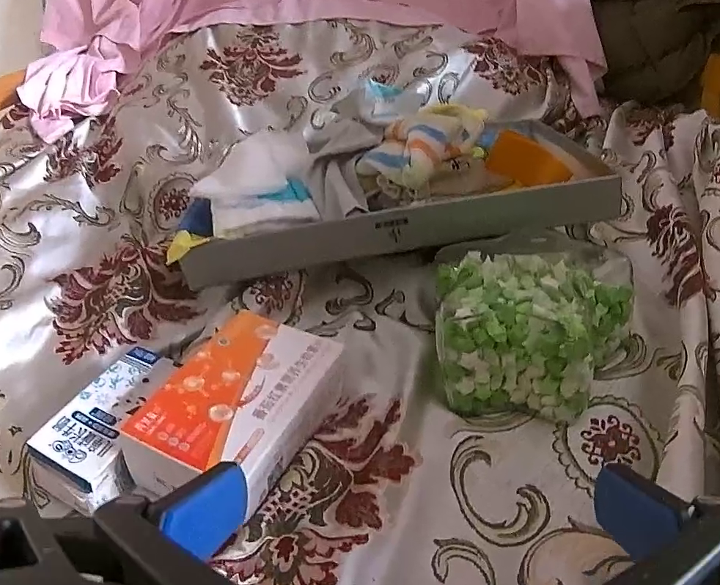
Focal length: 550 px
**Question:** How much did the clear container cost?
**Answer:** Can't tell from the photo

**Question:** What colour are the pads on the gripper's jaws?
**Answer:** Blue

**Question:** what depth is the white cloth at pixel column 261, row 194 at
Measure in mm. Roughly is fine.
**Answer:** 450

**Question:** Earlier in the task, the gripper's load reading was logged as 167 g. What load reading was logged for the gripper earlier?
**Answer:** The gripper's load reading was logged as 167 g.

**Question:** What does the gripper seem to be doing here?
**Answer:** Probably picking up or tidying items on a bed

